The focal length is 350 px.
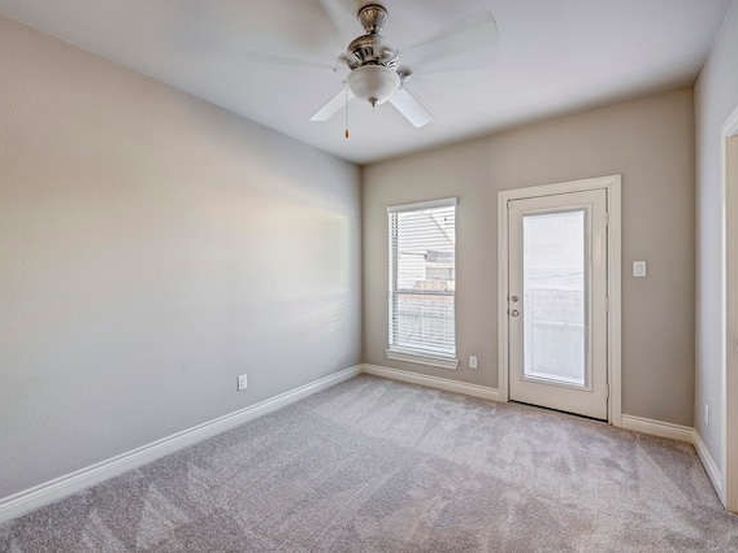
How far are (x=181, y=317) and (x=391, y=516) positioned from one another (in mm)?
1979

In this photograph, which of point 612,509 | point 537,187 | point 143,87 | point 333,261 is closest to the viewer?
point 612,509

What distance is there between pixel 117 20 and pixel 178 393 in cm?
236

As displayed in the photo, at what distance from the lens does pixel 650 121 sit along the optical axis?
2.62m

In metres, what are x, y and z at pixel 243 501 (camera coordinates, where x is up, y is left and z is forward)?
(-1.27, 0.70, 2.00)

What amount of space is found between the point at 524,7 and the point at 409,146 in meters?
1.99

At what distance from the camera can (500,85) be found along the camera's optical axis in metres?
2.49

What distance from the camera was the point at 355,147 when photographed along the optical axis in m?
3.76

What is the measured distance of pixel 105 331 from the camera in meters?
2.28

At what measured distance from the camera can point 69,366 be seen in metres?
2.13

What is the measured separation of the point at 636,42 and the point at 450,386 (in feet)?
10.4

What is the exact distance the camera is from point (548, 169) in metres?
3.08

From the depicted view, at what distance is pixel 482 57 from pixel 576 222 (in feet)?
5.92

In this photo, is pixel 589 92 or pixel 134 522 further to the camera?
pixel 589 92

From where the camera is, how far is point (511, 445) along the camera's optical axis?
2538 millimetres

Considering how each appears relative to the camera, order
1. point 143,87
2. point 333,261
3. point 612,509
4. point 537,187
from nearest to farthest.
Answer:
point 612,509 → point 143,87 → point 537,187 → point 333,261

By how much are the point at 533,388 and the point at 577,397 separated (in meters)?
0.37

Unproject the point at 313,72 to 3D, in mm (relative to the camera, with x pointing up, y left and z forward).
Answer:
(1378, 366, 2366)

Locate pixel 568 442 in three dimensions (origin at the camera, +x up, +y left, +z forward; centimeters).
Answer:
(-124, -150, 256)

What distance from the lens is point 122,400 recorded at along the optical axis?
2346mm

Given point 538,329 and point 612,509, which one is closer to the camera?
point 612,509

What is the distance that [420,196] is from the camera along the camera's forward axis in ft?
12.9
